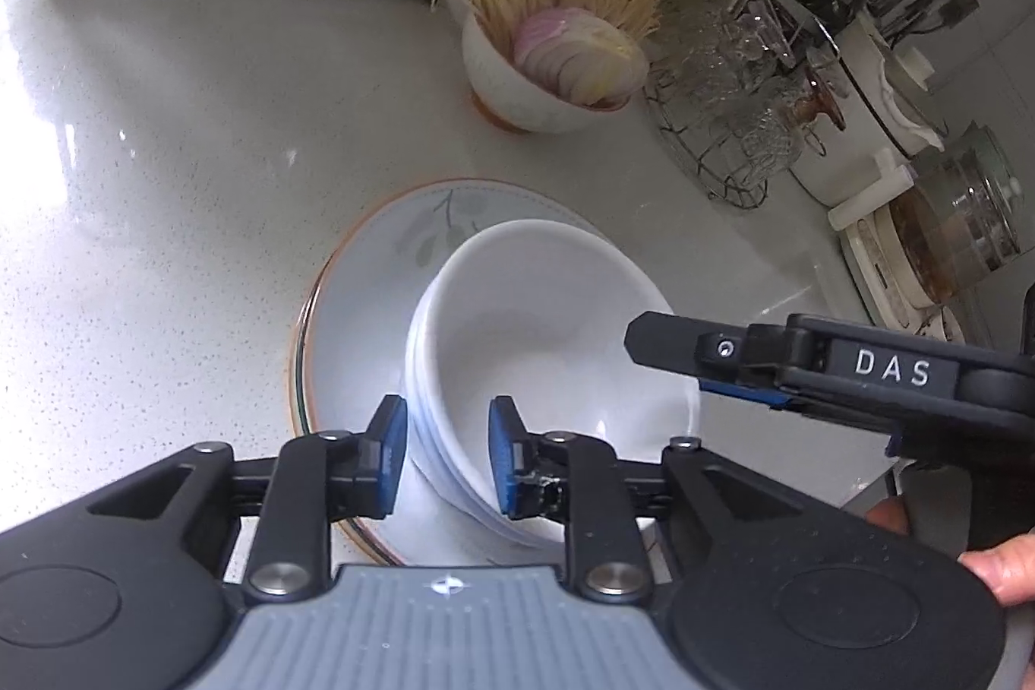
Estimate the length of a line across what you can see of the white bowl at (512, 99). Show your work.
Physical size ≈ 8.7 cm
Edge pixels: (462, 55), (588, 128)
Apparent size = √((588 − 462)² + (128 − 55)²) = 146 px
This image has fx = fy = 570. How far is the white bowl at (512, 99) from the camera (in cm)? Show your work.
Depth = focal length × physical size ÷ apparent size = 570 × 8.7 ÷ 146 = 34.0 cm
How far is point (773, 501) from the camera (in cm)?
7.4
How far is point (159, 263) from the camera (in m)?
0.23
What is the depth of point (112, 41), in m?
0.27
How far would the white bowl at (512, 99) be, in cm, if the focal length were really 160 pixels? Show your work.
Depth = focal length × physical size ÷ apparent size = 160 × 8.7 ÷ 146 = 9.5 cm
